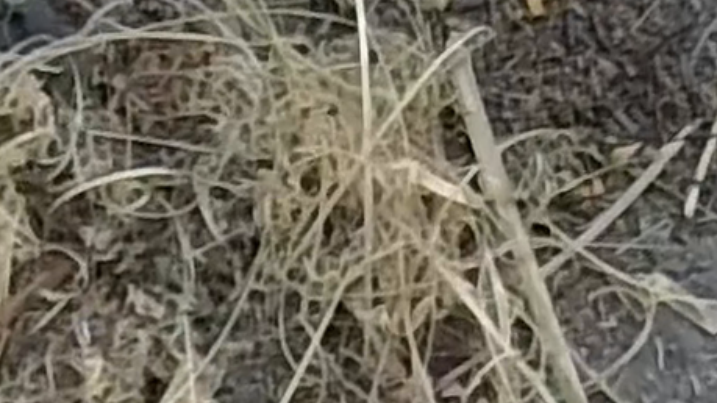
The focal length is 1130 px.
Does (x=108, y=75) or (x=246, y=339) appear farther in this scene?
(x=108, y=75)

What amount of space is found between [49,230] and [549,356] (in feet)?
1.294

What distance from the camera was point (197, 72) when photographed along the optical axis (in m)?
0.955

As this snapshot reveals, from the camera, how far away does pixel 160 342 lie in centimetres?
86.0

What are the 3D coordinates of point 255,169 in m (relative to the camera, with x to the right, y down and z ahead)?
(-0.079, -0.025, 0.893)

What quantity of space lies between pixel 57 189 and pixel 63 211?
18 mm

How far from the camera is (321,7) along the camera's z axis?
3.293 ft

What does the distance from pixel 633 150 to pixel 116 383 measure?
1.526ft

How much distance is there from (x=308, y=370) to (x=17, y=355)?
21.2cm

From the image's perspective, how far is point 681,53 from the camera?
100.2cm

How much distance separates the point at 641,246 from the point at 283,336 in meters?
0.308

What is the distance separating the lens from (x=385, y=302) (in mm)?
868

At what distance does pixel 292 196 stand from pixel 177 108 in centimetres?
15.2

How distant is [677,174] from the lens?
95.4 cm

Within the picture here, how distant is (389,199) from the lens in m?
0.879

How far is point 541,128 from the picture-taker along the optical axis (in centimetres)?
94.6

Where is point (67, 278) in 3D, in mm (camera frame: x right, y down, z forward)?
(-219, 58, 887)

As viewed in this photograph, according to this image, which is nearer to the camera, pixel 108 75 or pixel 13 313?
pixel 13 313

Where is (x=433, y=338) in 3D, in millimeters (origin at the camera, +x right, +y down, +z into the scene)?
(59, 106, 879)

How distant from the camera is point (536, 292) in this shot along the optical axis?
2.869 ft
